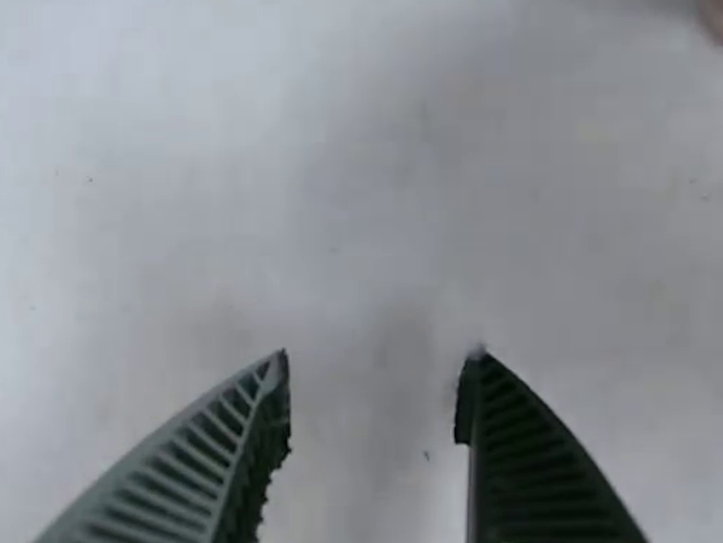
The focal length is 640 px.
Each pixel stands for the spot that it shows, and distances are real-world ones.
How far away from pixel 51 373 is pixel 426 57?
4.95 inches

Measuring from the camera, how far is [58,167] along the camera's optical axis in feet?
0.589

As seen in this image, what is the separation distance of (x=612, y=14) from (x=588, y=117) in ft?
0.081

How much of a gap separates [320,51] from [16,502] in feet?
0.457

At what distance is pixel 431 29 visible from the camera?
0.157m

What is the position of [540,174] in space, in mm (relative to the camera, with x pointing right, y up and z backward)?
(39, 21, -143)

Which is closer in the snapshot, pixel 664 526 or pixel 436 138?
pixel 664 526

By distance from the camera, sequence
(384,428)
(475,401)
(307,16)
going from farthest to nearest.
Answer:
(307,16)
(384,428)
(475,401)

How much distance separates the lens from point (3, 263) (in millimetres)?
178

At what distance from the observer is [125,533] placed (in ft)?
0.270

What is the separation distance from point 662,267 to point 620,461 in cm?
3.9

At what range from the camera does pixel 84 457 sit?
6.24 inches

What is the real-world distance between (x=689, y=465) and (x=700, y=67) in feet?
0.266

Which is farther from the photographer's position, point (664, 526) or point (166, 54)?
point (166, 54)

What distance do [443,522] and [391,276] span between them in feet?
0.172

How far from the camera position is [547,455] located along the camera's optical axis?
9.2 cm

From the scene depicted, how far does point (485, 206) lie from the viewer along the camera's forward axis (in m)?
0.145

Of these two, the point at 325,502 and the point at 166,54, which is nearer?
the point at 325,502

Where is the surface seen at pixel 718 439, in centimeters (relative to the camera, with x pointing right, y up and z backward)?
(6.6, -3.1, -12.5)

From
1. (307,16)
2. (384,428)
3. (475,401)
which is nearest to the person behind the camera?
(475,401)

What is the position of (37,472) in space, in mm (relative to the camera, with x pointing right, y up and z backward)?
(-83, -51, -161)

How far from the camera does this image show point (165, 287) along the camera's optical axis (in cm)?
16.2

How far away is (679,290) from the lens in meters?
0.131
